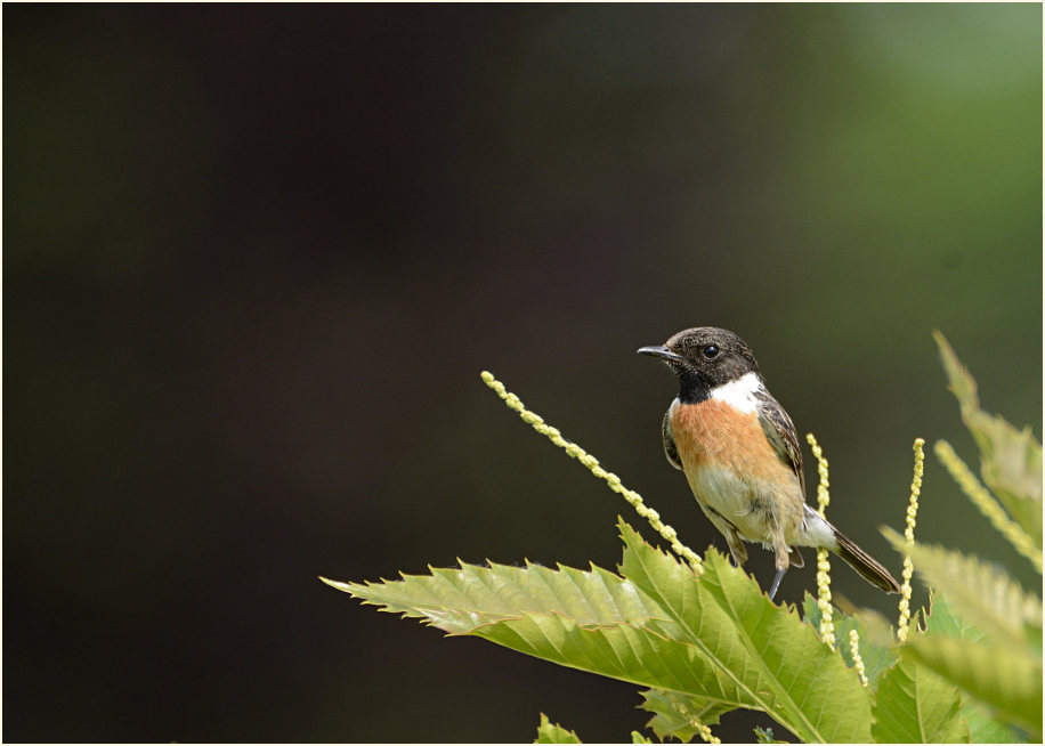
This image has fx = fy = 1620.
How far into the scene is the green serrated leaf at [505, 597], counting from the camera, in centimetres? Reply in plain English. 52.1 centimetres or so.
What's the difference between how far the spot at [795, 521] is and how far the spot at [597, 597] is from the camera, in centimetres? Reply in plain English. By about 23.1 centimetres.
What's the length of the vector from the green serrated leaf at [505, 597] to the yellow-green catkin at [594, 470], in centimetres? Reply in plain English. Close to 5.5 centimetres.
Is the yellow-green catkin at [594, 470] less than 120 centimetres out from the lens? Yes.
How far is the spot at [730, 625] from where the picture was taken, in centimetres? Reply in plain English. Somewhere near 48.8 centimetres.
From the camera, how far is the spot at [533, 589], in centimetres? Reply in plain English. The camera is 52.0 centimetres from the spot at [533, 589].
